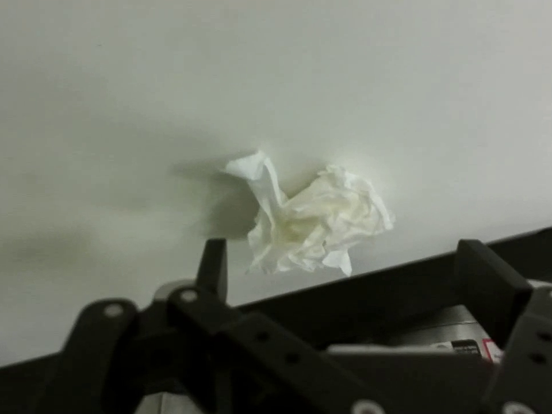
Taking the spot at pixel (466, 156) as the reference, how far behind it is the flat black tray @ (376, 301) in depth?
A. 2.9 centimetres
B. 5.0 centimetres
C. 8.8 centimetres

B.

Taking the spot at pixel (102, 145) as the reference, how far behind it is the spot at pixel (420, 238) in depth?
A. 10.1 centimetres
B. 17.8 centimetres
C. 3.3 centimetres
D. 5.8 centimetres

D.

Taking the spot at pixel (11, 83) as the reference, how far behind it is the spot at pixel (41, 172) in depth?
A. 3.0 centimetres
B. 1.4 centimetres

A.

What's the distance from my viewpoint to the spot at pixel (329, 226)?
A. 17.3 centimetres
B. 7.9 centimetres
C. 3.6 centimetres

A.

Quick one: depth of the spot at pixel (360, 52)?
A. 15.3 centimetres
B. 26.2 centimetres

A.

